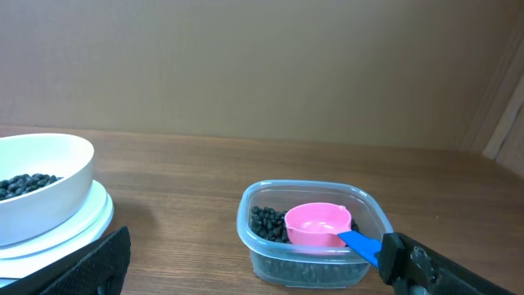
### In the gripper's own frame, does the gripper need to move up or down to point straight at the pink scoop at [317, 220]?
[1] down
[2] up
1

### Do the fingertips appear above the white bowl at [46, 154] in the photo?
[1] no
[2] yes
1

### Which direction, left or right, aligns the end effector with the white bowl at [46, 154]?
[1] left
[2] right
1

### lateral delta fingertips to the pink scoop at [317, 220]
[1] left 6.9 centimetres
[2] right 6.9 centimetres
2

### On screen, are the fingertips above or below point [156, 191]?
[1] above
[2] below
2

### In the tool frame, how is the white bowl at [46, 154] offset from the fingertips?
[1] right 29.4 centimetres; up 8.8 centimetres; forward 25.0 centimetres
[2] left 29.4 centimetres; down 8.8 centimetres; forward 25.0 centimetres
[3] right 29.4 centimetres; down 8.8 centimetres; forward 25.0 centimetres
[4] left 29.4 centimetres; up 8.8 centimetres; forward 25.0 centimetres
2

